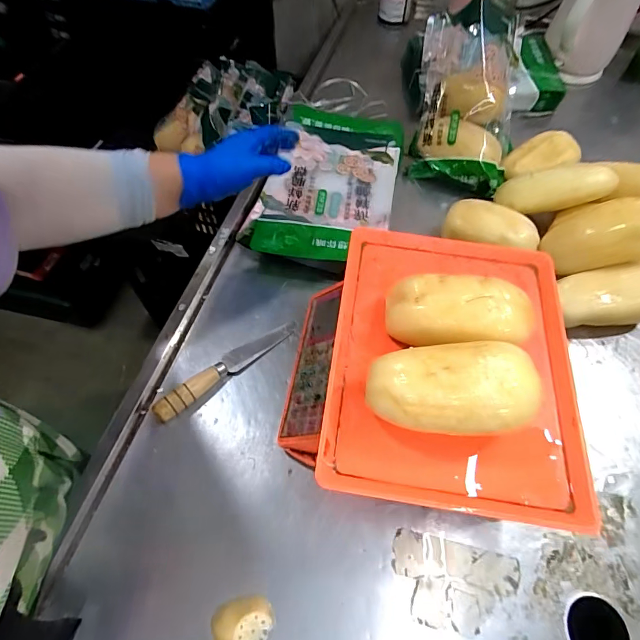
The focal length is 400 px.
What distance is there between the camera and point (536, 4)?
1.028m

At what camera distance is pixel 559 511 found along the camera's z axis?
33.8 cm

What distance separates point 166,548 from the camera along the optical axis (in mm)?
435

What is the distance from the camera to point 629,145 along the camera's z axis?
3.214 ft

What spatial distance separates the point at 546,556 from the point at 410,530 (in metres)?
0.145

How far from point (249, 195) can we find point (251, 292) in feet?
0.548

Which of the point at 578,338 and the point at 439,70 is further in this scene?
the point at 439,70

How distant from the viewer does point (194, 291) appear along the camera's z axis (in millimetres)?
565

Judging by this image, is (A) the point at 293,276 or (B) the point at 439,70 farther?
(B) the point at 439,70

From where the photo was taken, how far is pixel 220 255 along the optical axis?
2.017 ft

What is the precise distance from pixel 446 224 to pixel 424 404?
0.378m

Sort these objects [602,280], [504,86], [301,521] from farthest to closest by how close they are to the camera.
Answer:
[504,86] > [602,280] > [301,521]

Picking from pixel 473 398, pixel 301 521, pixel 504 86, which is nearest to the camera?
pixel 473 398

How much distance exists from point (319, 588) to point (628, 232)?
0.576m

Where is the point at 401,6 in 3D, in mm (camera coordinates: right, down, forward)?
(206, -793, 1011)

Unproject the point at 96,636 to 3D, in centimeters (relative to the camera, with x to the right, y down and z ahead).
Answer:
(-21.7, 30.6, 38.7)

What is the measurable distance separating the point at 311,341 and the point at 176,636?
331 mm

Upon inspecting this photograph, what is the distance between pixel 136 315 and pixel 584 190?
1387mm

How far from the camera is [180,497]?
1.504ft

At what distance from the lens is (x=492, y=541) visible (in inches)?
16.99

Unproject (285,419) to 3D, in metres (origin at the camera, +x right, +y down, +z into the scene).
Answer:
(-0.039, 0.114, 0.460)

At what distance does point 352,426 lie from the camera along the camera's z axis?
0.376 meters

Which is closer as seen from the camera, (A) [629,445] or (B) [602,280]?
(A) [629,445]
